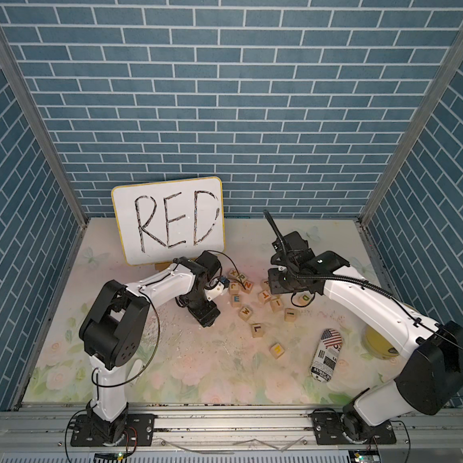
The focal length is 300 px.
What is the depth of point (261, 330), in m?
0.898
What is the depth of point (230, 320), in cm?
94.9
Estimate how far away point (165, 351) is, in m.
0.887
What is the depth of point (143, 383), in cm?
83.0
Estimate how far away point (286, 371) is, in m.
0.852
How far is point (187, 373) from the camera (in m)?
0.846
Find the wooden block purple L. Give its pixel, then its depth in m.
(257, 330), 0.897 m
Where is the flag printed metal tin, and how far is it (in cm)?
(331, 341), 87.6 cm
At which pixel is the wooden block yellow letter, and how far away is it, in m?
(276, 350), 0.858 m
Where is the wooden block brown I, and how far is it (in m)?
(276, 304), 0.960 m
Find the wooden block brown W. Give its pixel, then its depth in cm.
(244, 312), 93.7 cm
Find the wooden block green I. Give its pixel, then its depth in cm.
(290, 313), 93.8 cm
